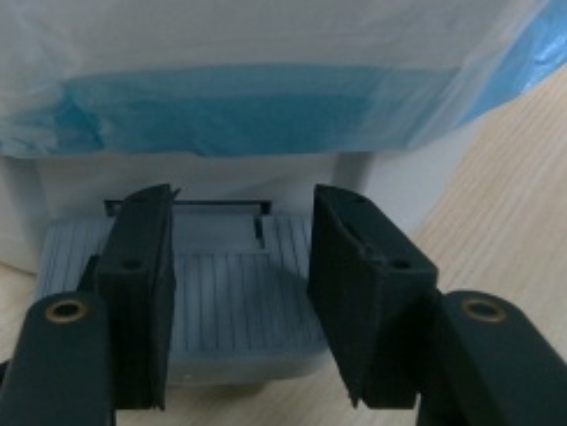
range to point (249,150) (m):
0.098
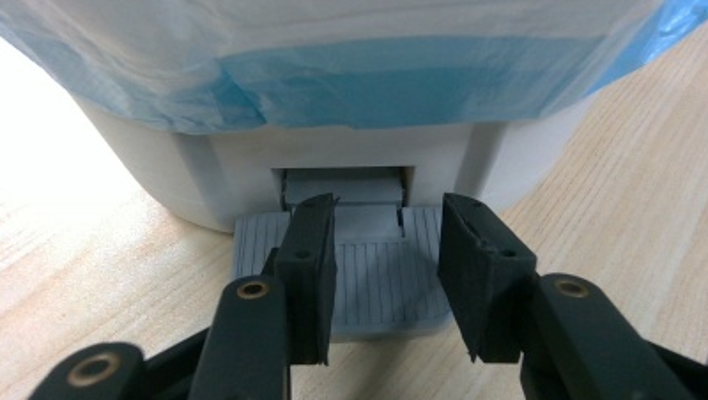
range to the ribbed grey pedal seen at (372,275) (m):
0.097
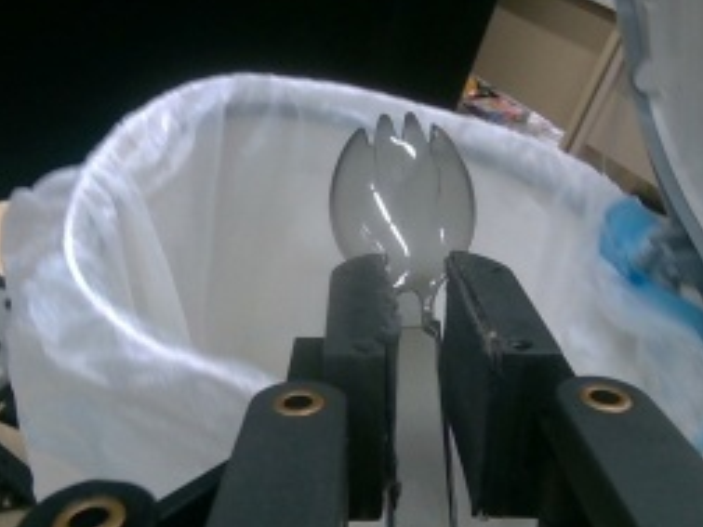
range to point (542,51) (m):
1.719
